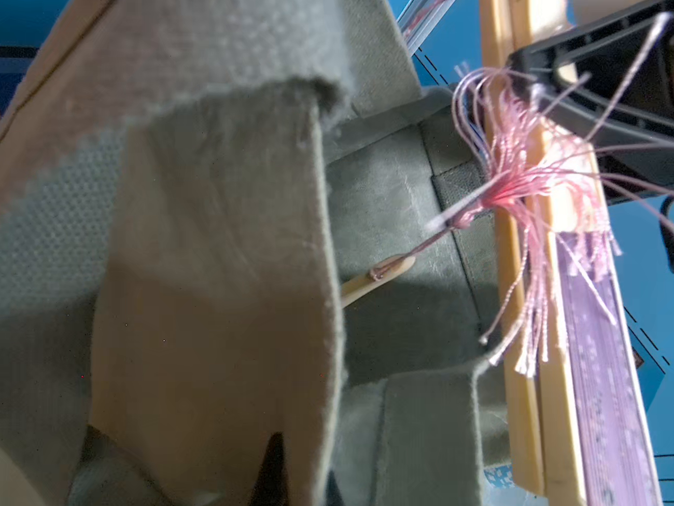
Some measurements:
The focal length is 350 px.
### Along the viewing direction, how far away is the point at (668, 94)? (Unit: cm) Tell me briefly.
14.1 centimeters.

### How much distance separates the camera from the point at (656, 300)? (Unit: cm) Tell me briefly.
It's about 56.5 centimeters away.

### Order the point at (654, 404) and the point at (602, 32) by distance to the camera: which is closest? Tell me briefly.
the point at (602, 32)

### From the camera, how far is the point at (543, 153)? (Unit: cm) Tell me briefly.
It's roughly 13.9 centimeters from the lens.

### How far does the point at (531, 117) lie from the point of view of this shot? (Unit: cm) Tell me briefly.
I'd estimate 13.4 centimeters.

